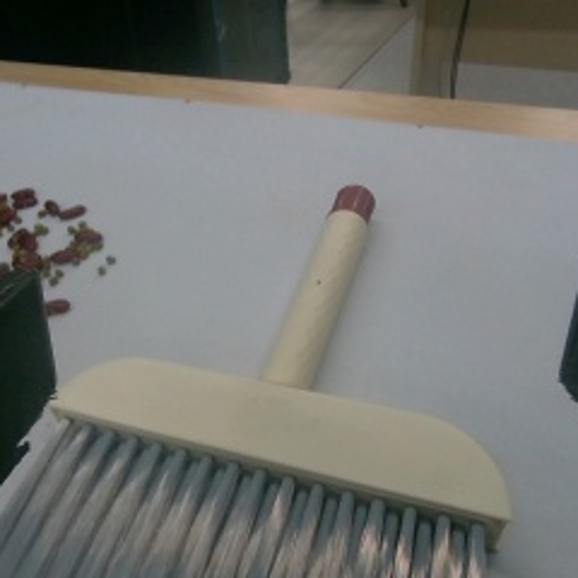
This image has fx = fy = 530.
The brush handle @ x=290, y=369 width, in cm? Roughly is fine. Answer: Approximately 2 cm.
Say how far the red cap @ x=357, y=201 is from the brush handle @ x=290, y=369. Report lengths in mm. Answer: roughly 113 mm
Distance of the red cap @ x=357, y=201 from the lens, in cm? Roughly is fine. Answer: 28 cm.
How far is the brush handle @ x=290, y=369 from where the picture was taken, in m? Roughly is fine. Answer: Approximately 0.21 m.
